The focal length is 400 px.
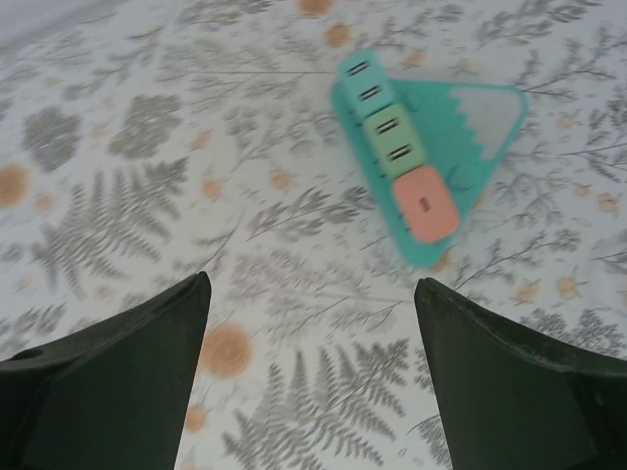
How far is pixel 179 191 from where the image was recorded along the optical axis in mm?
332

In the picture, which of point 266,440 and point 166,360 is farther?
point 266,440

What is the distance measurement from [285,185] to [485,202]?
15.5cm

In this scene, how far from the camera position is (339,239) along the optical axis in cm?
30.8

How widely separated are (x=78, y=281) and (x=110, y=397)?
0.297 m

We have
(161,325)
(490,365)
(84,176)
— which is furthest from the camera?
(84,176)

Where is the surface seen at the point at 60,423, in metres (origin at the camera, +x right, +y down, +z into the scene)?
(-0.042, 0.031, 0.065)

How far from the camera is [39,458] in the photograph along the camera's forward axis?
0.064m

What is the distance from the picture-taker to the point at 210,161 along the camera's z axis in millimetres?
332

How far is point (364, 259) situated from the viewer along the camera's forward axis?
0.303m

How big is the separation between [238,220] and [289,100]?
10.9cm

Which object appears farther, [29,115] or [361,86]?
[29,115]

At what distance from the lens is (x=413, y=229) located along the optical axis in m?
0.228

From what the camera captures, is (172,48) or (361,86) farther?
(172,48)

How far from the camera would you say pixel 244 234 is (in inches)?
12.54

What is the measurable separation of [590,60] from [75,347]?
0.378 m

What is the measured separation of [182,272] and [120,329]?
0.779 ft

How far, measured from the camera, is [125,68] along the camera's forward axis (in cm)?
35.6

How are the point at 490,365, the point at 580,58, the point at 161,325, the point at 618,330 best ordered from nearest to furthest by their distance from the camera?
1. the point at 490,365
2. the point at 161,325
3. the point at 618,330
4. the point at 580,58

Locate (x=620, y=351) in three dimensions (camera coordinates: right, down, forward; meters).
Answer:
(0.213, 0.081, 0.270)

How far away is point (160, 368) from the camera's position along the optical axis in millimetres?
104

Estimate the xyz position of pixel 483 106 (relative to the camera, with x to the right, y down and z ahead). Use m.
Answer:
(0.114, -0.086, 0.261)

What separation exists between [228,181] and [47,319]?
19.2cm
